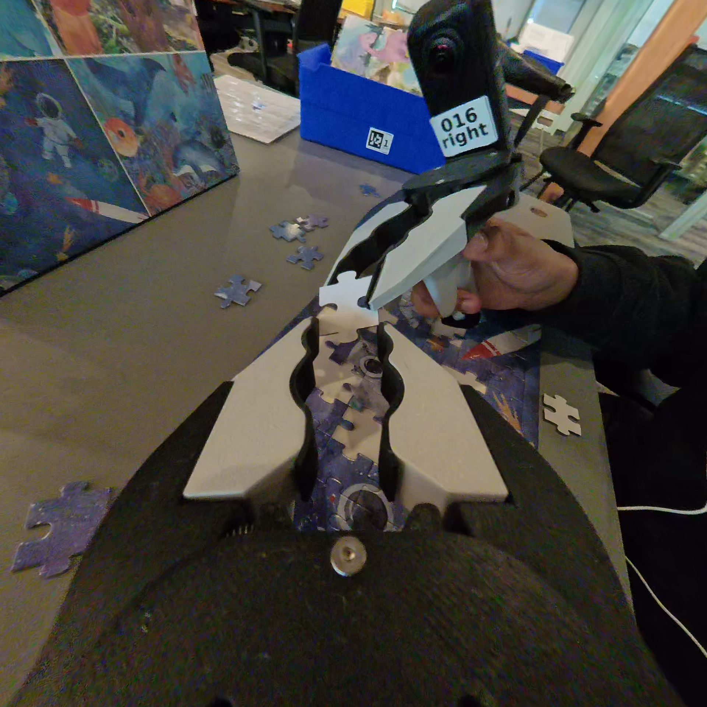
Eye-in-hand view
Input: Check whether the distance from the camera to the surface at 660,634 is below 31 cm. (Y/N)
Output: Y
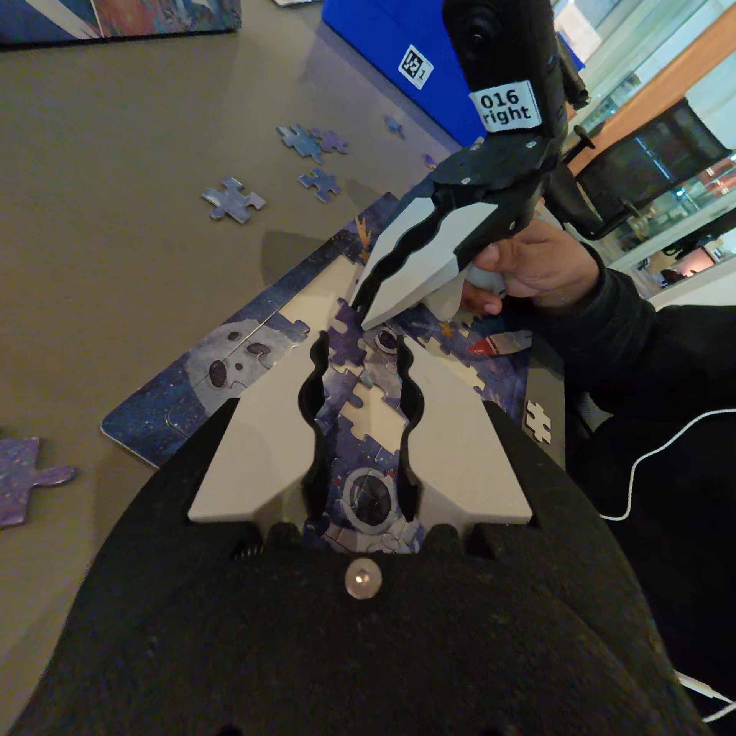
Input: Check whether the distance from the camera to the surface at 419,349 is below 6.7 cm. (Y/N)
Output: N
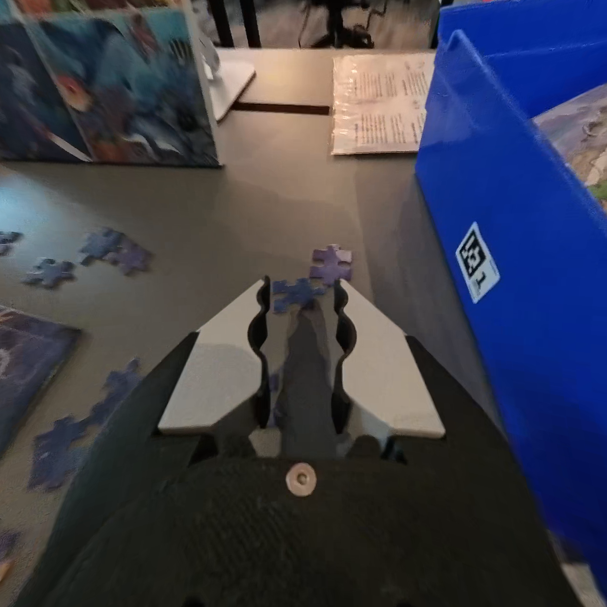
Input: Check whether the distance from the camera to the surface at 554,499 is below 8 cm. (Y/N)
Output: N
